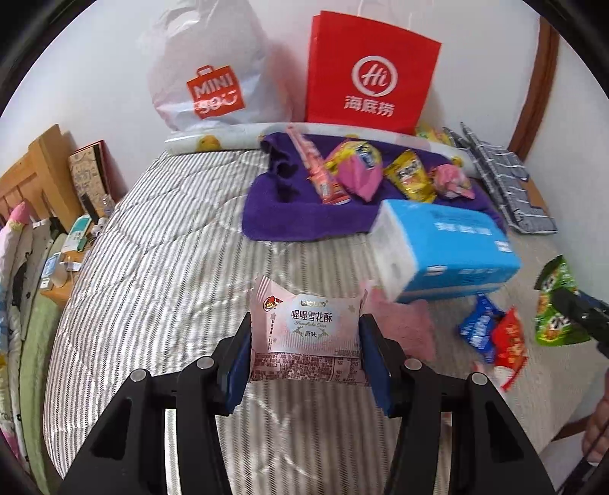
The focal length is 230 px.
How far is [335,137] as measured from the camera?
14.04 inches

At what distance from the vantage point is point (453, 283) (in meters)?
0.181

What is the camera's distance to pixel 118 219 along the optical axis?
24.1 cm

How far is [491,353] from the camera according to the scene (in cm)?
15.6

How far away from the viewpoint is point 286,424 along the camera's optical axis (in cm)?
12.9

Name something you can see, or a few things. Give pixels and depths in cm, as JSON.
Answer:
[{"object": "pink packet", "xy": [308, 335], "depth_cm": 10.8}, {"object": "white plastic bag", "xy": [213, 76], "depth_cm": 27.1}, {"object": "red paper bag", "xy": [371, 72], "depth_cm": 31.4}]

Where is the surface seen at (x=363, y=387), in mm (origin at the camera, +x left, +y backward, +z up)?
(-39, -150, -94)

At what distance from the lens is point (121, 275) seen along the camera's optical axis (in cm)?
18.7

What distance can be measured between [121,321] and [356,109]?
1.585 ft

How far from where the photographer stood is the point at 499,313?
0.588 ft

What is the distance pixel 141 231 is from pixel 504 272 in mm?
410

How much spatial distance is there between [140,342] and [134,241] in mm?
132

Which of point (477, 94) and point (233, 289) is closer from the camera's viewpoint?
point (233, 289)

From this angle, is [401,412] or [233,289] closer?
[401,412]

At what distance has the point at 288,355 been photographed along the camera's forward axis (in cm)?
10.6

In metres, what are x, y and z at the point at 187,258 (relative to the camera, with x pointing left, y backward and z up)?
(0.121, -0.211, 0.001)

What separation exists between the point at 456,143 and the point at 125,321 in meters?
0.709

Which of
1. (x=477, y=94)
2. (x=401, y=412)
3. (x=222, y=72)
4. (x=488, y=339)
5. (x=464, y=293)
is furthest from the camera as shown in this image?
(x=477, y=94)
